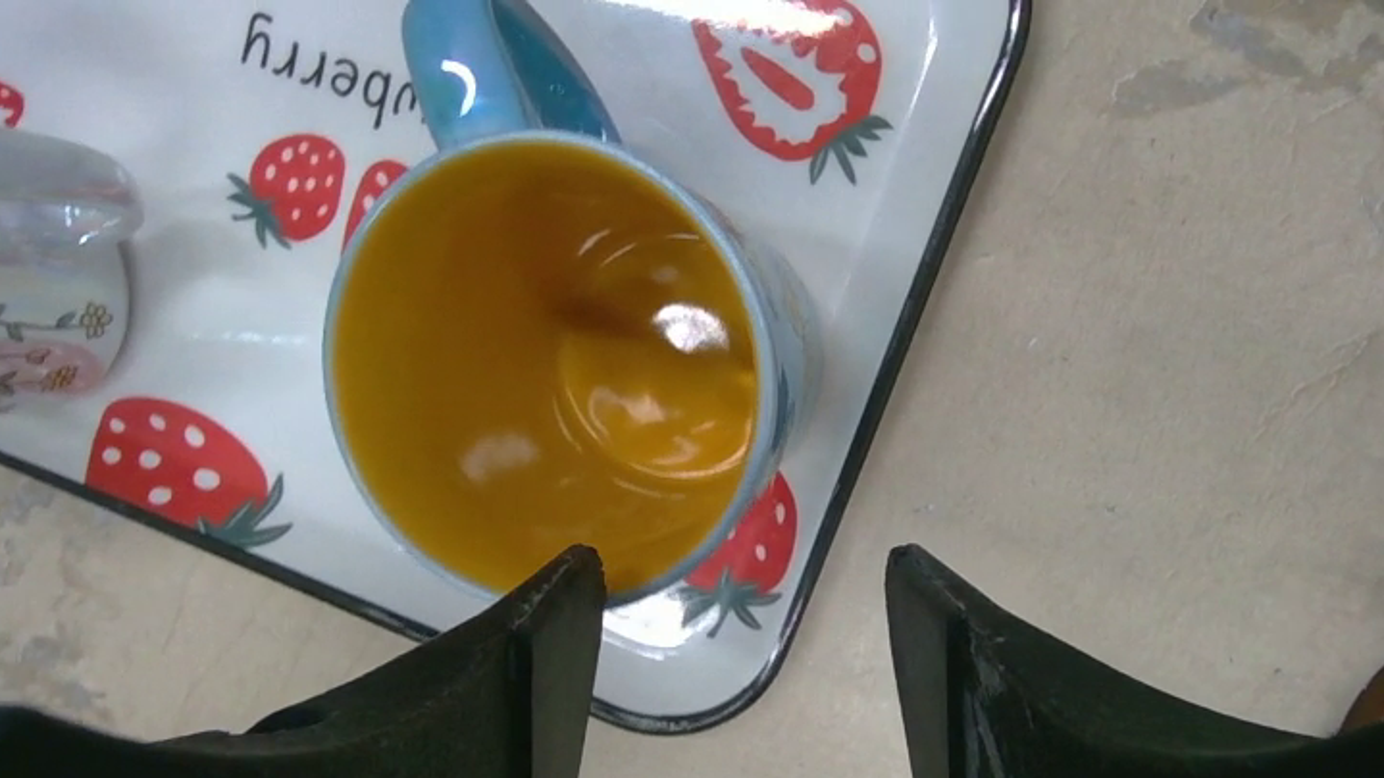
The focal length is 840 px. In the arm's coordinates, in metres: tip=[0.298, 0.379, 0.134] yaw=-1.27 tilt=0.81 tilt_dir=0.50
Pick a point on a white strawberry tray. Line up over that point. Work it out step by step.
White strawberry tray: at (813, 104)
Going straight down, the gripper lands at: (818, 490)
Error right in the image ~ -0.002 m
Error up in the image ~ 0.112 m
Image right, in the arm's axes = (cos(yaw), sin(yaw)) = (cos(-1.27), sin(-1.27)) = (0.296, -0.955)
Image up, in the arm's axes = (-sin(yaw), cos(yaw)) = (0.955, 0.296)
Move = error right * image right + error up * image up = -0.002 * (0.296, -0.955) + 0.112 * (0.955, 0.296) = (0.106, 0.035) m
Target = tip + move = (0.298, 0.379) + (0.106, 0.035) = (0.404, 0.414) m
Distance to move = sqrt(0.106**2 + 0.035**2) = 0.112 m
Lined up already (within 0.02 m)? 0.112 >= 0.02, so no
